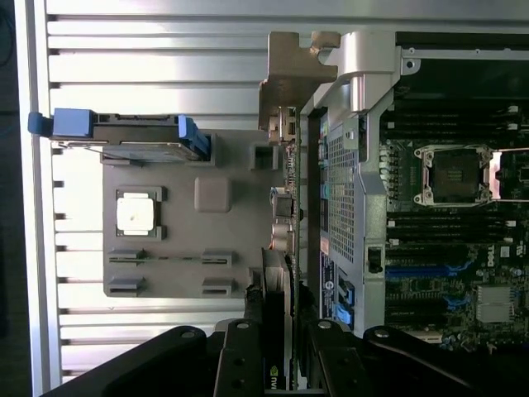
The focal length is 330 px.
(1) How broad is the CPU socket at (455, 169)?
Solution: around 8.2 centimeters
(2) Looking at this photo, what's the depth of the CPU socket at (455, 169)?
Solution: around 39.1 centimeters
